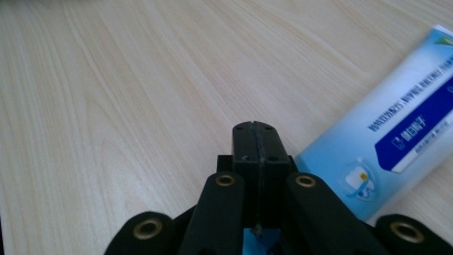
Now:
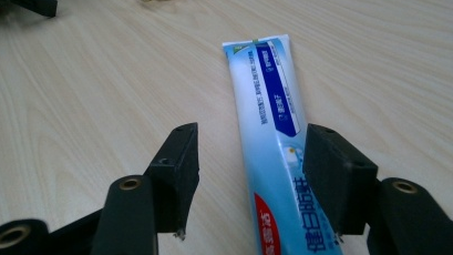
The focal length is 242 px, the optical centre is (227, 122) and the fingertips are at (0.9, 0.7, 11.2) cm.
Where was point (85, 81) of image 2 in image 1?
[155, 72]
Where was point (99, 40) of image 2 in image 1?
[168, 17]
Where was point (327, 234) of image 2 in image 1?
out of view
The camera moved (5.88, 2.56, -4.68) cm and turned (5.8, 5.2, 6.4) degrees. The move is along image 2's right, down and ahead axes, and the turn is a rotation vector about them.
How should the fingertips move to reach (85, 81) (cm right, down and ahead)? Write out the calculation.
Same point in image 1: (155, 72)
Lens distortion: small
With the camera's turn undone = (155, 72) rotated by (-5.8, -5.2, -6.4) degrees = (128, 106)
Disparity in x = 128 - 85 = 43 px
Pixels from centre = 128 - 227 = -99 px
Depth = (focal length × move right - pixels from centre × move ahead) / disparity = (242 × 5.88 - (-99) × (-4.68)) / 43 = (1422.96 - 463.32) / 43 = 959.64 / 43 = 22.3 cm
Right of the camera ≈ -13.2 cm
Down from the camera ≈ -3.9 cm
Offset = (right, down, depth) - fingertips = (-13.2, -3.9, 22.3) - (0.9, 0.7, 11.2) = (-14.1, -4.6, 11.1) cm
Between the fingers? no
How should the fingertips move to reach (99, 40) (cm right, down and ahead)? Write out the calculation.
Same point in image 1: (168, 17)
Lens distortion: small
With the camera's turn undone = (168, 17) rotated by (-5.8, -5.2, -6.4) degrees = (137, 51)
Disparity in x = 137 - 99 = 38 px
Pixels from centre = 137 - 227 = -90 px
Depth = (focal length × move right - pixels from centre × move ahead) / disparity = (242 × 5.88 - (-90) × (-4.68)) / 38 = (1422.96 - 421.2) / 38 = 1001.76 / 38 = 26.4 cm
Right of the camera ≈ -14.2 cm
Down from the camera ≈ -9.1 cm
Offset = (right, down, depth) - fingertips = (-14.2, -9.1, 26.4) - (0.9, 0.7, 11.2) = (-15.1, -9.8, 15.2) cm
Between the fingers? no
